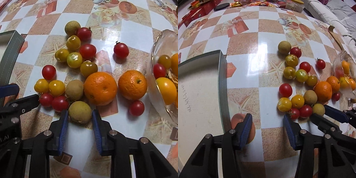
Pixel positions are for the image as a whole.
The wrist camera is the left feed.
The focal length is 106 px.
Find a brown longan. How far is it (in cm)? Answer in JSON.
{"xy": [80, 112], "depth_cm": 11.4}
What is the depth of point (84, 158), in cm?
12.2
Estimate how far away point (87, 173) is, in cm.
11.5
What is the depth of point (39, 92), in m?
0.144
